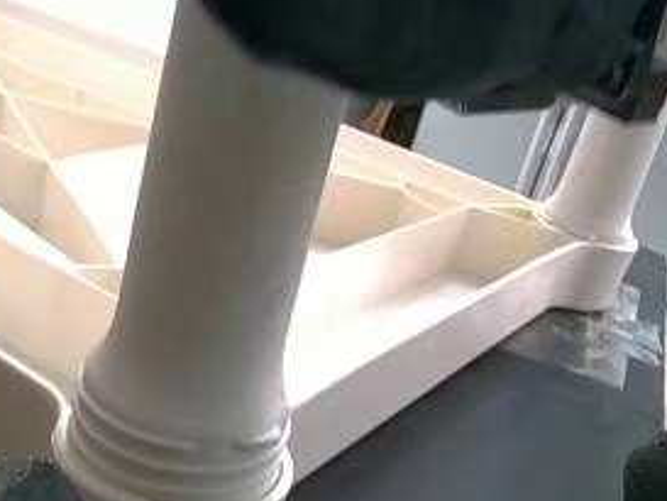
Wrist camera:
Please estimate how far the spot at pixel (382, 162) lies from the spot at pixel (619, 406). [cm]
around 18.2cm
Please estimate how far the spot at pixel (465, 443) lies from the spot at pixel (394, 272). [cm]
around 11.3cm
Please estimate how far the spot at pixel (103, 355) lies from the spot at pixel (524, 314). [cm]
around 28.0cm
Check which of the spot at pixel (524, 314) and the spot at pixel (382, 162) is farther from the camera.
the spot at pixel (382, 162)
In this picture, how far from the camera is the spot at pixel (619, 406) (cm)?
around 42.1cm
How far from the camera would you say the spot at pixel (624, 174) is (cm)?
around 48.3cm
